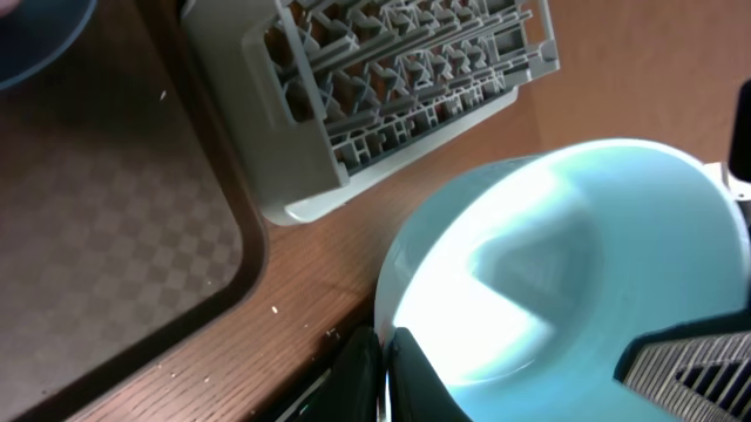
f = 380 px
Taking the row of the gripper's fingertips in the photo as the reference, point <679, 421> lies below it.
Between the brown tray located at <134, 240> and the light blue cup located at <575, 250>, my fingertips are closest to the light blue cup.
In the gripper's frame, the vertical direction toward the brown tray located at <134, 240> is down.
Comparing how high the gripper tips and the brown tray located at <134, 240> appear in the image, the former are lower.
